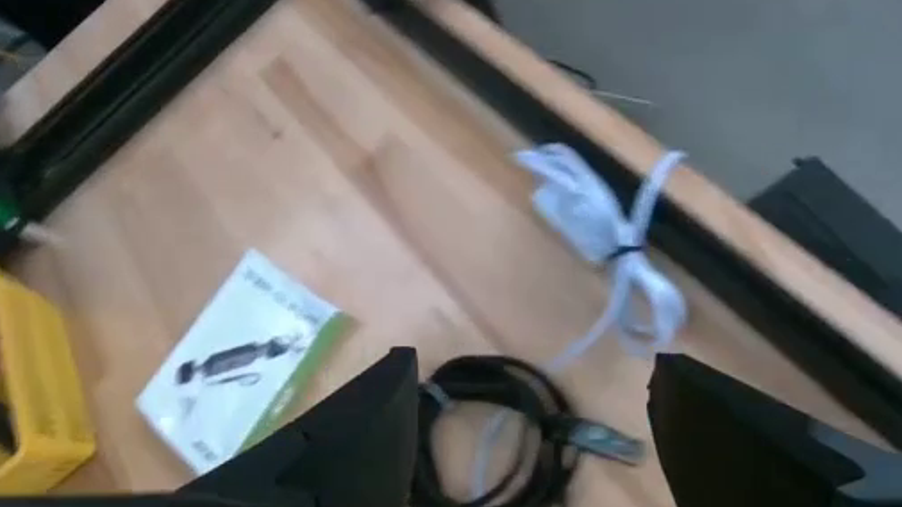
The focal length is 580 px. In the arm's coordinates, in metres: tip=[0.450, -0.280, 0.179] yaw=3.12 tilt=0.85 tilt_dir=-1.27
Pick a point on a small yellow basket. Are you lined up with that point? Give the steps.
Small yellow basket: at (36, 386)
Where the gripper would land, going straight down: (649, 470)
Gap right in the picture: about -0.352 m
Gap up in the picture: about 0.055 m
Picture right, in the arm's axes = (cos(yaw), sin(yaw)) = (cos(3.12), sin(3.12)) = (-1.000, 0.022)
Picture up, in the arm's axes = (-sin(yaw), cos(yaw)) = (-0.022, -1.000)
Move = gap right * picture right + gap up * picture up = -0.352 * (-1.000, 0.022) + 0.055 * (-0.022, -1.000) = (0.351, -0.063) m
Goal = tip + move = (0.450, -0.280) + (0.351, -0.063) = (0.801, -0.343) m
Distance to move = sqrt(0.351^2 + (-0.063)^2) = 0.357 m
Lined up (within 0.02 m)? 0.357 >= 0.02, so no
